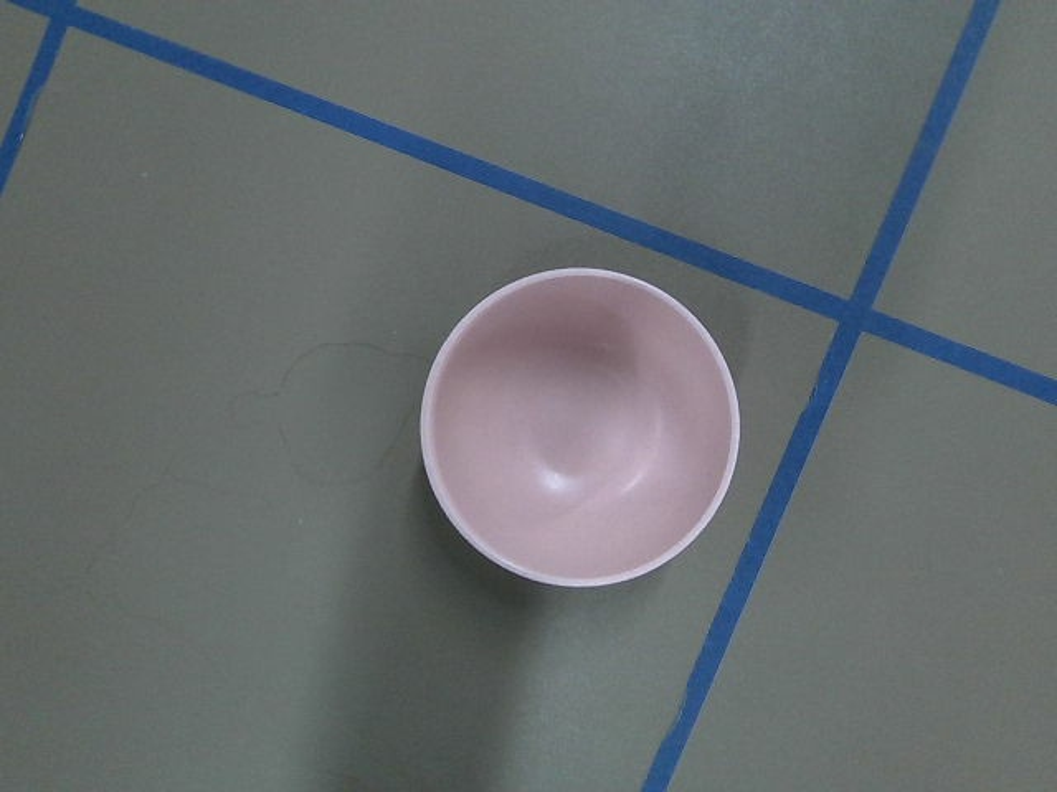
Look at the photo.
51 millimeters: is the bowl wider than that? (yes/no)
yes

